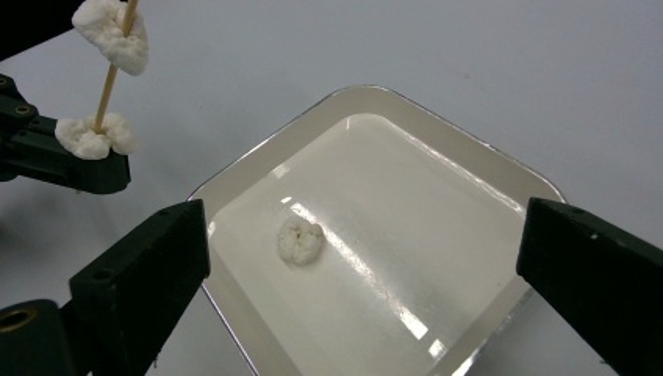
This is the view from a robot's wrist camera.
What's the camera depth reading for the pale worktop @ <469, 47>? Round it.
10 inches
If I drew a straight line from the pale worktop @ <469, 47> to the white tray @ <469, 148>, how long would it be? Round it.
4 inches
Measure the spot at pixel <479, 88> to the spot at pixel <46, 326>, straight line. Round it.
9 inches
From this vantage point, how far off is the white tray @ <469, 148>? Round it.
7 inches
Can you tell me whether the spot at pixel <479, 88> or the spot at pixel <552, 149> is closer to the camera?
the spot at pixel <552, 149>
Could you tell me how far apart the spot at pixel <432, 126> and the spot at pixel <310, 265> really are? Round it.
4 inches
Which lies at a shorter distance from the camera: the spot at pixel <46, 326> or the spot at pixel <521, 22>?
the spot at pixel <46, 326>
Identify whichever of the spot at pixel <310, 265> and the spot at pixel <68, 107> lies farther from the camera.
the spot at pixel <68, 107>
